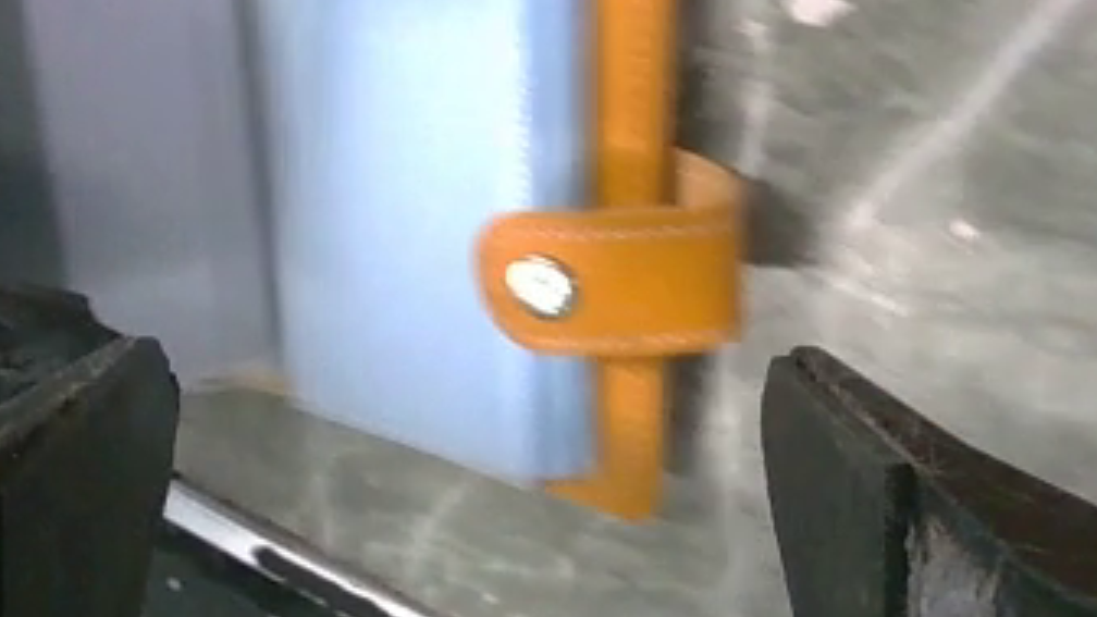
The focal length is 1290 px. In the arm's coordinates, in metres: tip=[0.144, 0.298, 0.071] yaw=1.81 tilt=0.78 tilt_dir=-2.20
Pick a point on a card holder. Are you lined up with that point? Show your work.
Card holder: pixel (618, 282)
Going straight down, the gripper lands at: (625, 277)
Gap right in the picture ≈ -0.001 m
Gap up in the picture ≈ -0.001 m
Picture right, in the arm's axes = (cos(yaw), sin(yaw)) = (cos(1.81), sin(1.81)) = (-0.237, 0.972)
Picture up, in the arm's axes = (-sin(yaw), cos(yaw)) = (-0.972, -0.237)
Move = gap right × picture right + gap up × picture up = -0.001 × (-0.237, 0.972) + (-0.001) × (-0.972, -0.237) = (0.001, -0.001) m
New position = tip + move = (0.144, 0.298) + (0.001, -0.001) = (0.145, 0.297) m
Distance to move = √(0.001² + (-0.001)²) = 0.001 m
Lined up (within 0.02 m)? 0.001 < 0.02, so yes
